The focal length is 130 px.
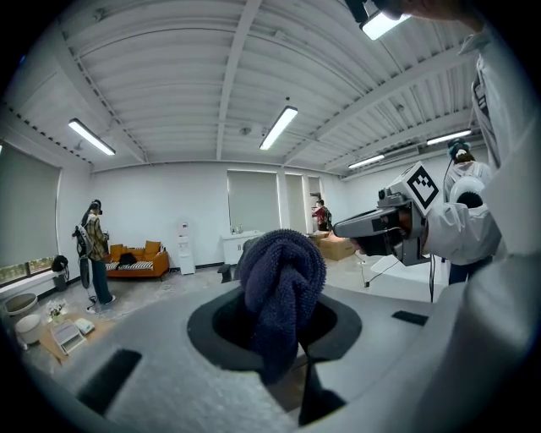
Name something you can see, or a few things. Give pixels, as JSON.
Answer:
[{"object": "dark blue cloth", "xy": [281, 283]}]

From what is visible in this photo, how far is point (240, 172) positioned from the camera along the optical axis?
3384 millimetres

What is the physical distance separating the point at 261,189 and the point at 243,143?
4.535 feet

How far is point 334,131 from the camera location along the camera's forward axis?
7.413 ft

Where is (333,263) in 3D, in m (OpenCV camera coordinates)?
(1.438, 1.072, 2.598)

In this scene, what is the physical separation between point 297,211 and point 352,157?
234.2cm

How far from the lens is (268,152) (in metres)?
3.191

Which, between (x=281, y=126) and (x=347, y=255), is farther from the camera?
(x=347, y=255)

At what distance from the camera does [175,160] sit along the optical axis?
2.493 metres

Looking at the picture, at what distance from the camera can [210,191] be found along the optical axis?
9.847 ft

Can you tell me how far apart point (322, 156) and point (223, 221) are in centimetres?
337.6

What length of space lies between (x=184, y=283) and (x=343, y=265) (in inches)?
126.18

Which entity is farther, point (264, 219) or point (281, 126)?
point (264, 219)

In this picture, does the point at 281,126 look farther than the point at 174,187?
No

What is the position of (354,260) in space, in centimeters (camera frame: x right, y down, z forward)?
(192.8, 102.3, 249.3)

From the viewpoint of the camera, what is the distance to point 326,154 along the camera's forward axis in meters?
3.355

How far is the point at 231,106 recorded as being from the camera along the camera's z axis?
1529 mm

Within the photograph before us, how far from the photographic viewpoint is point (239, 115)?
1.756 m
